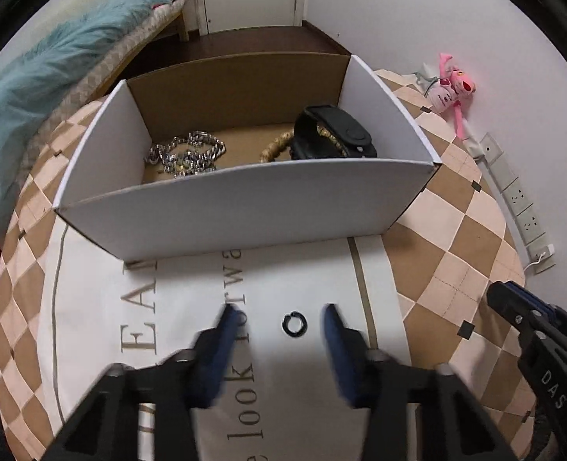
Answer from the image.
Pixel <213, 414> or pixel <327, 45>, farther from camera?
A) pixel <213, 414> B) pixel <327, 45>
B) pixel <327, 45>

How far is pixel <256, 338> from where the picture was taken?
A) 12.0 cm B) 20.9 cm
A) 12.0 cm

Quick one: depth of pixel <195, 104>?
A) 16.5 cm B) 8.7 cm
A) 16.5 cm

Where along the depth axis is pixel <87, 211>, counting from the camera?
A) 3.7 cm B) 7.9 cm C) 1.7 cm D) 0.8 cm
B) 7.9 cm

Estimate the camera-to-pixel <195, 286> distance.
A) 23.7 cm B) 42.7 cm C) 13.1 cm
C) 13.1 cm

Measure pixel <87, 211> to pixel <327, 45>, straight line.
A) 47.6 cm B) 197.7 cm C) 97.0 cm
B) 197.7 cm

